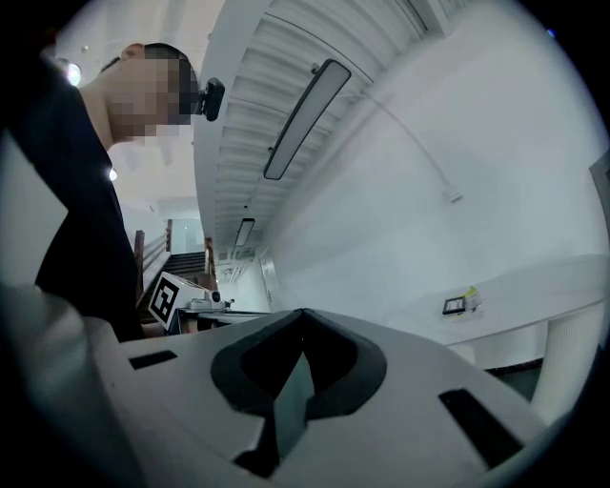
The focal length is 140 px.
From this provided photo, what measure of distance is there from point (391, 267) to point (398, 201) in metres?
0.520

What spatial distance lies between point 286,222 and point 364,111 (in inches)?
76.00

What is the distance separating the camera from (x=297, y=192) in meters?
2.092

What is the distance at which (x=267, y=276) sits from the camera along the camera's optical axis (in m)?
3.612

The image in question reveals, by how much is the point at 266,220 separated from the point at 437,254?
116.98 inches

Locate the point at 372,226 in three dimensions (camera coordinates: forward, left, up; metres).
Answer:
(1.172, -0.571, 0.127)

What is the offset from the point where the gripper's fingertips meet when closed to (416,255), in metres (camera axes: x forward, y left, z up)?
(0.770, -0.801, -0.053)

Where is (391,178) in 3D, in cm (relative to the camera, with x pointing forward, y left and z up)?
(97.6, -66.6, 48.8)

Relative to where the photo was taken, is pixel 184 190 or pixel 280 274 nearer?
pixel 280 274

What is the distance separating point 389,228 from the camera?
1.044m

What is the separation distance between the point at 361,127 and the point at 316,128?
0.495 m

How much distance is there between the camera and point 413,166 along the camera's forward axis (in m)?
0.821

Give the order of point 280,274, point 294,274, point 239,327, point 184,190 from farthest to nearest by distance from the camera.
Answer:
point 184,190 → point 280,274 → point 294,274 → point 239,327

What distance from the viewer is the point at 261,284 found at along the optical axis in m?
4.099

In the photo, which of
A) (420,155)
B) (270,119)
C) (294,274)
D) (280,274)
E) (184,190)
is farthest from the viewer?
(184,190)

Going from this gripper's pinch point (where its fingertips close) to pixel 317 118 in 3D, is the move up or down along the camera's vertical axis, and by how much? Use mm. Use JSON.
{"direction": "up", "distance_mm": 994}

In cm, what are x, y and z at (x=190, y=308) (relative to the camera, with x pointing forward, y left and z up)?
(16.1, 16.5, -9.6)

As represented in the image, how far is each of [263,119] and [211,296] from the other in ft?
5.093

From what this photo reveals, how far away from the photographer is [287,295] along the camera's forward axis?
2726mm

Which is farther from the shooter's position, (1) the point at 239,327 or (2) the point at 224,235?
(2) the point at 224,235

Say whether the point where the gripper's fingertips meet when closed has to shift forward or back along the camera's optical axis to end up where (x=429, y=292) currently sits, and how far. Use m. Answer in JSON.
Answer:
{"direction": "forward", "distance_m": 0.691}

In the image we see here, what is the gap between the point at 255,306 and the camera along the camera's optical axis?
15.306ft

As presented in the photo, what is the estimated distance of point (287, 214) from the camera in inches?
95.33

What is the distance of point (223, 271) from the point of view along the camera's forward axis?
498.8 cm

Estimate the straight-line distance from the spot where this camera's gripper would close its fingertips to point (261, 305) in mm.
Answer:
4886

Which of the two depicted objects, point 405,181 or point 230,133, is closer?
point 405,181

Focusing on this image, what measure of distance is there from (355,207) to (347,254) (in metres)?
0.472
